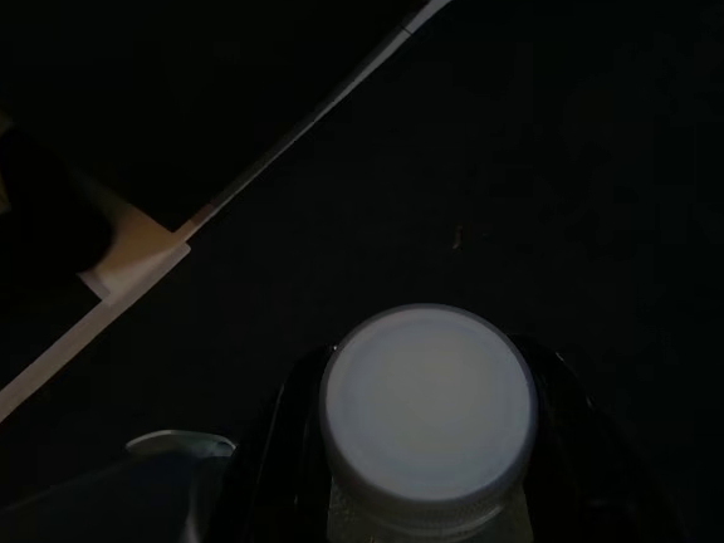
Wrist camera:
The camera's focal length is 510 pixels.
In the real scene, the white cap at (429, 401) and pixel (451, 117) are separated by 67.5 cm, point to point.
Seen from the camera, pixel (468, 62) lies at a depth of 71.1 cm.
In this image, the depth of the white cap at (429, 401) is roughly 7.4 cm.
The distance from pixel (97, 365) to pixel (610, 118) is 75.3 cm.
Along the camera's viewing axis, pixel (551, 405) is 7.6 cm out.
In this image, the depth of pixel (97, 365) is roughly 64.6 cm.
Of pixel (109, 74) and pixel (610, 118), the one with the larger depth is pixel (610, 118).
